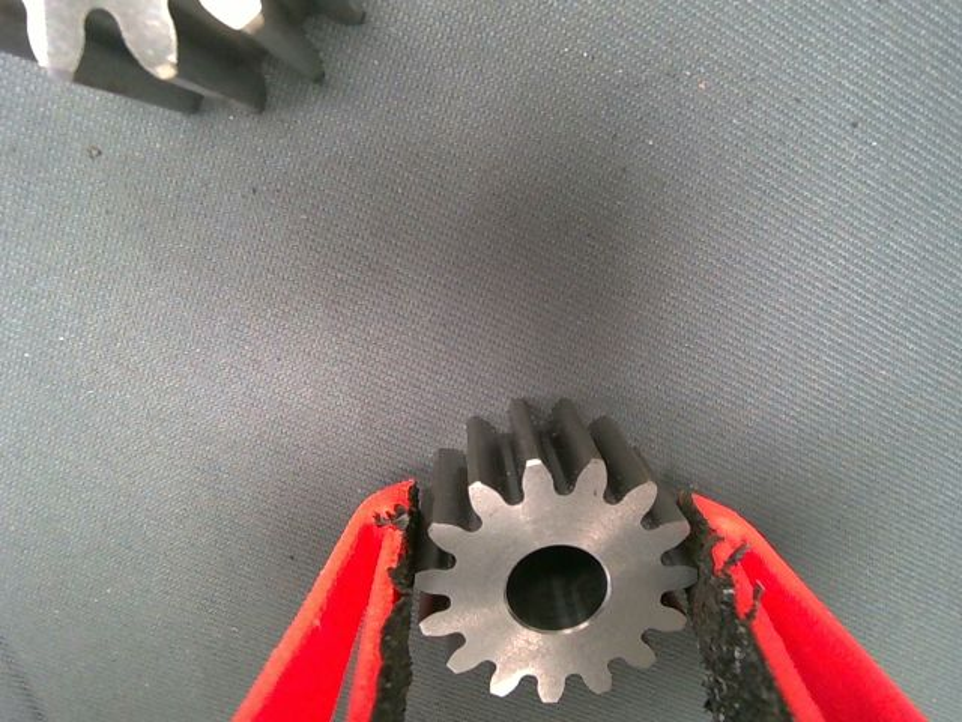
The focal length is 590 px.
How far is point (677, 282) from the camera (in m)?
0.098
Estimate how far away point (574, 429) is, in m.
0.090
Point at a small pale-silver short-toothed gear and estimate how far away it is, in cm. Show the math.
Position in the image: (552, 527)
Edges: (423, 555), (674, 547)
Size in the image = √((674 − 423)² + (555 − 547)²) = 251 px
Actual size ≈ 3.5 cm
Distance from the camera = focal length × actual size ÷ size in the image = 590 × 3.5 ÷ 251 = 8.2 cm
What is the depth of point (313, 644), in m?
0.065
